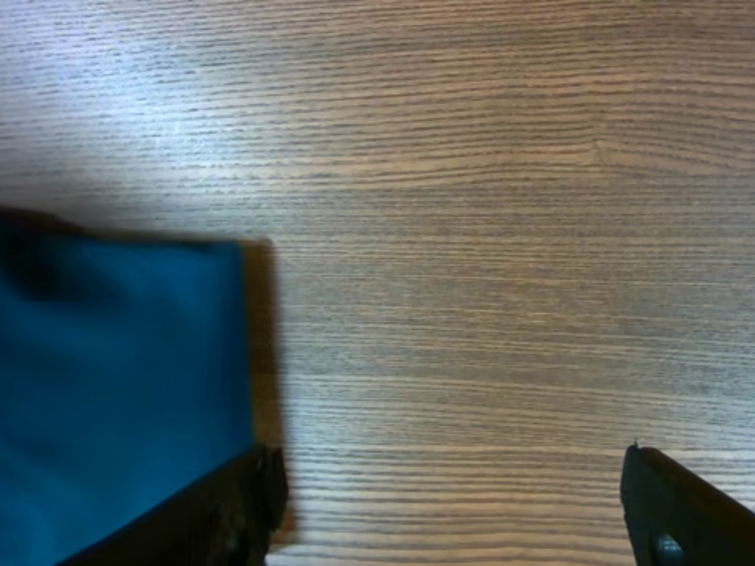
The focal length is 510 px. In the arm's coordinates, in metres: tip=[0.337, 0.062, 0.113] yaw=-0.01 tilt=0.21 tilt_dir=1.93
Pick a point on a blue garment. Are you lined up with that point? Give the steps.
Blue garment: pixel (103, 400)
Spot straight below the gripper: (477, 296)
Error right in the picture ≈ -0.172 m
Error up in the picture ≈ -0.052 m
Picture right, in the arm's axes = (cos(yaw), sin(yaw)) = (cos(-0.01), sin(-0.01)) = (1.000, -0.010)
Picture up, in the arm's axes = (-sin(yaw), cos(yaw)) = (0.010, 1.000)
Move = error right × picture right + error up × picture up = -0.172 × (1.000, -0.010) + (-0.052) × (0.010, 1.000) = (-0.173, -0.050) m
Goal = tip + move = (0.337, 0.062) + (-0.173, -0.050) = (0.164, 0.012) m
Distance to move = √((-0.173)² + (-0.050)²) = 0.180 m
Lined up (within 0.02 m)? 0.180 ≥ 0.02, so no
